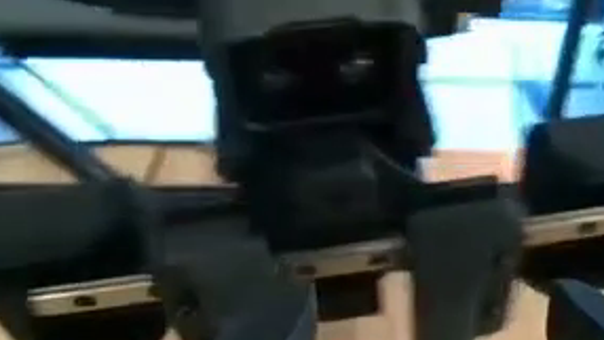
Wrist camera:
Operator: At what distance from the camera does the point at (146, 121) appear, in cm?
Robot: 81.0cm.
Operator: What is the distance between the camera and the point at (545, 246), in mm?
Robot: 189mm.
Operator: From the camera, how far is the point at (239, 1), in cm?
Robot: 16.0cm.
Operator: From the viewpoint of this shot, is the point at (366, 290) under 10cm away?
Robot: No.
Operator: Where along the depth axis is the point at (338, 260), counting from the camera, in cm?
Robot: 17.4cm.
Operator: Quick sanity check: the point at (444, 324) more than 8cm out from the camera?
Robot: Yes.
